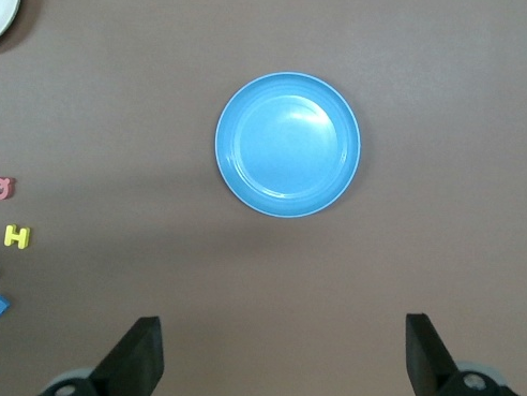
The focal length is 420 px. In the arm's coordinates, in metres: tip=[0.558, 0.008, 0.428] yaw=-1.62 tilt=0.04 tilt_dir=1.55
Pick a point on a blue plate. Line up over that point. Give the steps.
Blue plate: pixel (287, 137)
Going straight down, the gripper lands at: (313, 176)
Error right in the picture ≈ -0.036 m
Error up in the picture ≈ 0.054 m
Picture right, in the arm's axes = (cos(yaw), sin(yaw)) = (cos(-1.62), sin(-1.62)) = (-0.049, -0.999)
Picture up, in the arm's axes = (-sin(yaw), cos(yaw)) = (0.999, -0.049)
Move = error right · picture right + error up · picture up = -0.036 · (-0.049, -0.999) + 0.054 · (0.999, -0.049) = (0.056, 0.033) m
Target = tip + move = (0.558, 0.008) + (0.056, 0.033) = (0.614, 0.041) m
Distance to move = √(0.056² + 0.033²) = 0.065 m
Lined up before the move (within 0.02 m)? 0.065 ≥ 0.02, so no
